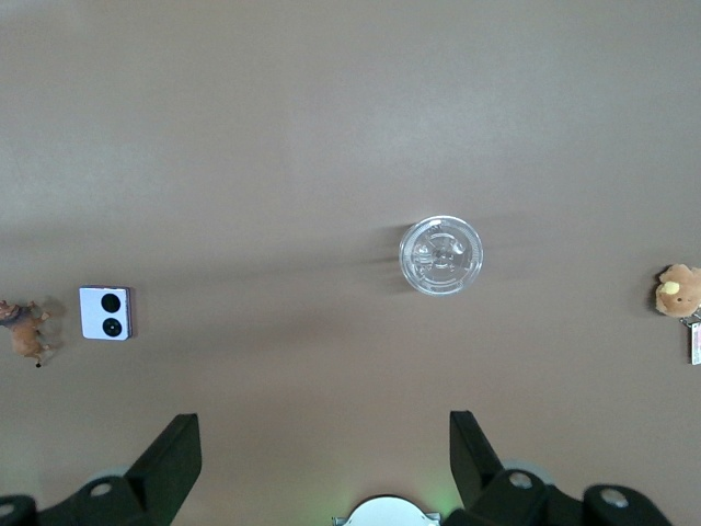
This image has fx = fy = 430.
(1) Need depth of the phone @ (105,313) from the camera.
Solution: Roughly 0.662m.
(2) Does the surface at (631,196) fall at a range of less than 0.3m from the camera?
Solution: No.
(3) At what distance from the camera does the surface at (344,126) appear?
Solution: Roughly 0.615m.
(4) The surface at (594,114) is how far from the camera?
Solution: Roughly 0.598m.
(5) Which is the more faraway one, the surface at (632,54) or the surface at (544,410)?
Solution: The surface at (544,410).
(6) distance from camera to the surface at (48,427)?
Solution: Roughly 0.724m.
